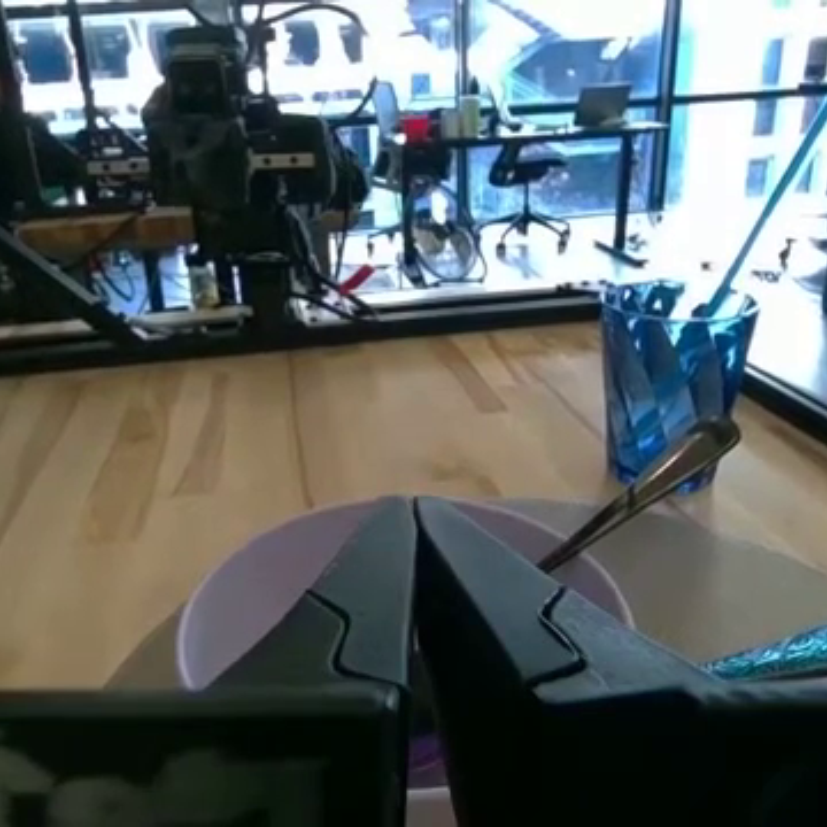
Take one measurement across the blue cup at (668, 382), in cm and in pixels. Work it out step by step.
Real span ≈ 7.4 cm
Edges: (605, 382), (740, 382)
Span in the image = 740 - 605 = 135 px
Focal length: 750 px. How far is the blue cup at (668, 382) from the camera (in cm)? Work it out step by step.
Distance from the camera = focal length × real span / span in the image = 750 × 7.4 / 135 = 41.1 cm
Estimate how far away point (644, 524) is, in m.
0.426
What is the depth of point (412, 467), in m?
0.510
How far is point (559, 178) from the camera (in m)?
4.560
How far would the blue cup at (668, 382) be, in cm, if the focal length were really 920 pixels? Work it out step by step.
Distance from the camera = focal length × real span / span in the image = 920 × 7.4 / 135 = 50.4 cm
